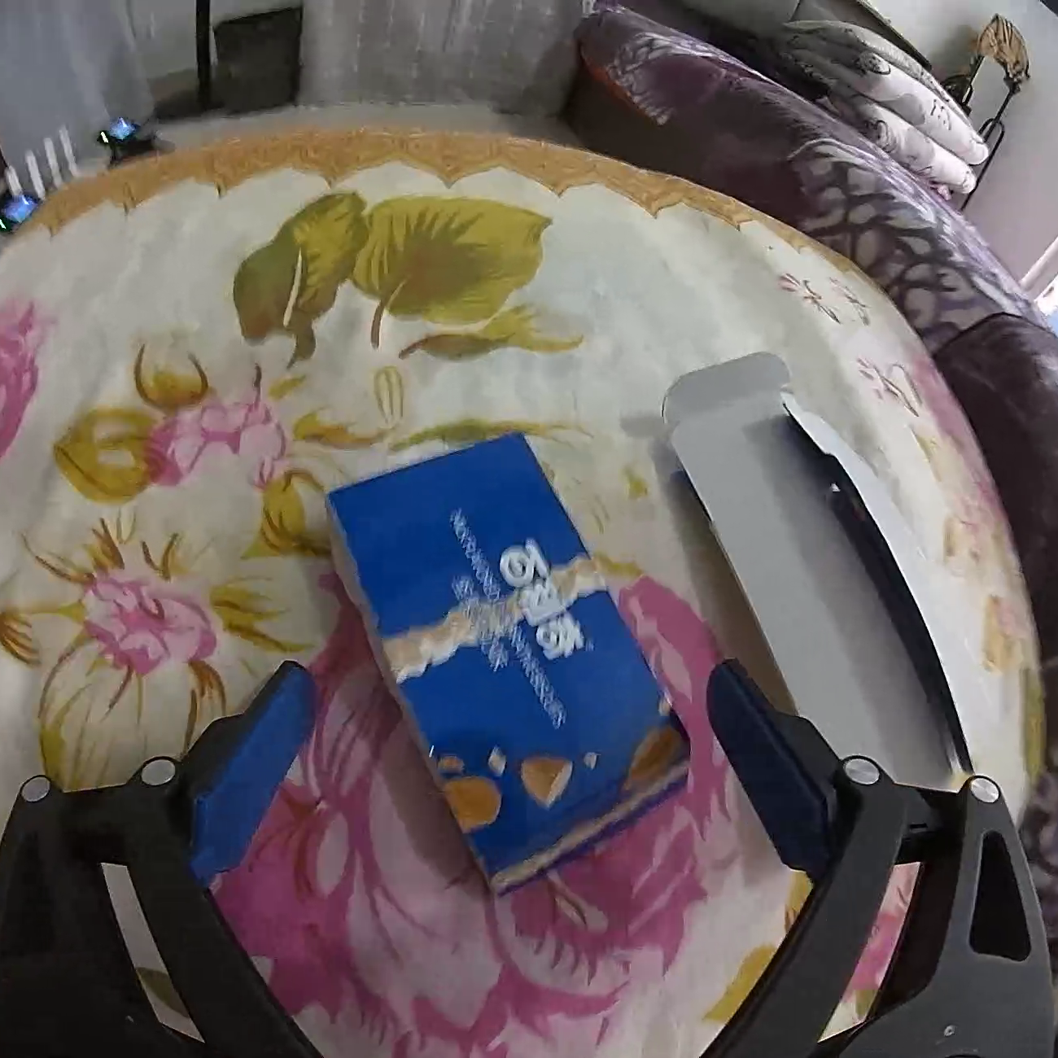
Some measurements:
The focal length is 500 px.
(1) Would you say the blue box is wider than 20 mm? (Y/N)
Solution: Y
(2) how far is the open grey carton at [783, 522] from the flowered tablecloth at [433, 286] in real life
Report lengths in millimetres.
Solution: 149
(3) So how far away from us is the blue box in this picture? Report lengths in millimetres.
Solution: 104
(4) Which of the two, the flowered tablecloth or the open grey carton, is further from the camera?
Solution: flowered tablecloth
